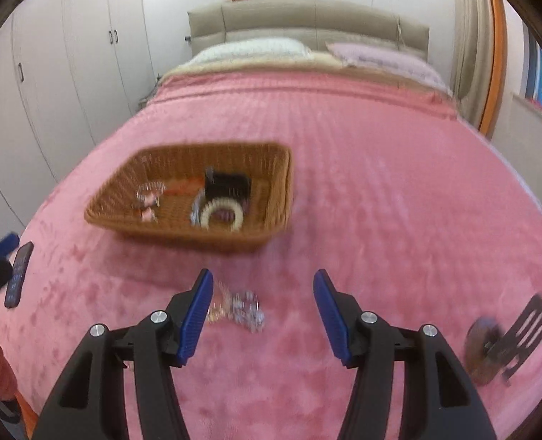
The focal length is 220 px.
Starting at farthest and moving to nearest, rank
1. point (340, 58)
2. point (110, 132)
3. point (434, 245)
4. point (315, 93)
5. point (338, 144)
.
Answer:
1. point (110, 132)
2. point (340, 58)
3. point (315, 93)
4. point (338, 144)
5. point (434, 245)

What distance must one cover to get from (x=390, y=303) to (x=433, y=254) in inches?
4.36

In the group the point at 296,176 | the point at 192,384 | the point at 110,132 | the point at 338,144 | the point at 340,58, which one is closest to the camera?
the point at 192,384

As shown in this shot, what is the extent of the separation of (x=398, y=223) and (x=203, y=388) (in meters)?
0.317

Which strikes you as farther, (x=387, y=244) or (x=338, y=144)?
(x=338, y=144)

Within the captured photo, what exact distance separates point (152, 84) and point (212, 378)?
2.238m

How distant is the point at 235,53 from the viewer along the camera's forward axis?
2.995 ft

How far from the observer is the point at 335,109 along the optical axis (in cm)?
61.7

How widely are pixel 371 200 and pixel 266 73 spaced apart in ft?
3.058

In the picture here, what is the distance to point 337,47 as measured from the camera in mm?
943

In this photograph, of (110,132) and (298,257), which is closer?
(298,257)

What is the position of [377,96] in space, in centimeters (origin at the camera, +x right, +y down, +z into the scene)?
(47.6, -54.9, 78.4)

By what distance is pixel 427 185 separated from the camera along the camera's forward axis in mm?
343

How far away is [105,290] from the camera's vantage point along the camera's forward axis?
0.218m

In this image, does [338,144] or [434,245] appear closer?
[434,245]

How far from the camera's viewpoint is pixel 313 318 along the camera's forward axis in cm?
20.1

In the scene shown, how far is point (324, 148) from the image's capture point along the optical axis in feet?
1.396

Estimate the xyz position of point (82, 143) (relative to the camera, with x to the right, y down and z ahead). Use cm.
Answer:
(-121.2, -50.0, 96.8)

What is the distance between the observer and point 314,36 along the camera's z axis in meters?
1.113

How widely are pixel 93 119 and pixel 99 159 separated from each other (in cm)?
101.1

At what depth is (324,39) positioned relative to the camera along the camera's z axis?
1.114 meters

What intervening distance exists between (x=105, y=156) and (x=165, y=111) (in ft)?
1.100

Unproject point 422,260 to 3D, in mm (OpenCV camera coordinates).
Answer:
(200, 52, 236)
